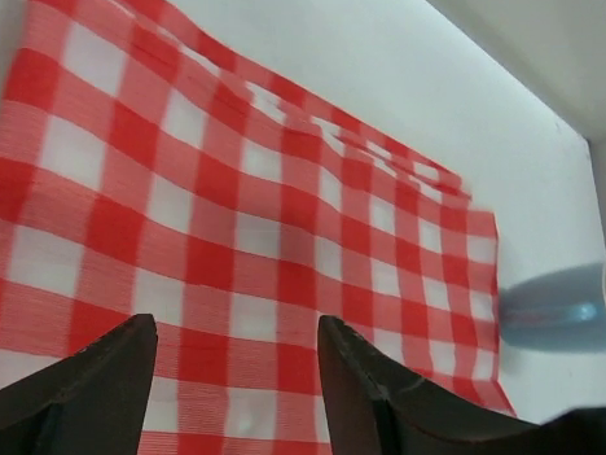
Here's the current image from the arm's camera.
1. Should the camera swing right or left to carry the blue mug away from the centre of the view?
left
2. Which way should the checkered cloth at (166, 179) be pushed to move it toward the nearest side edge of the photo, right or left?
left
